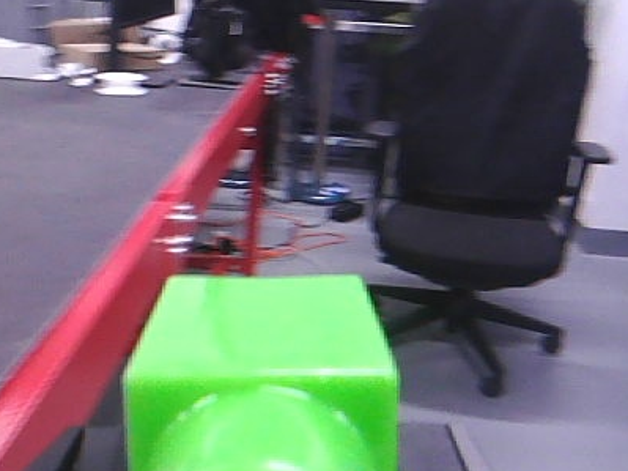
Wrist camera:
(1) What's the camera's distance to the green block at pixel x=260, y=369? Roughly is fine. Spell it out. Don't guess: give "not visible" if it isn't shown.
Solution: ninety-two millimetres
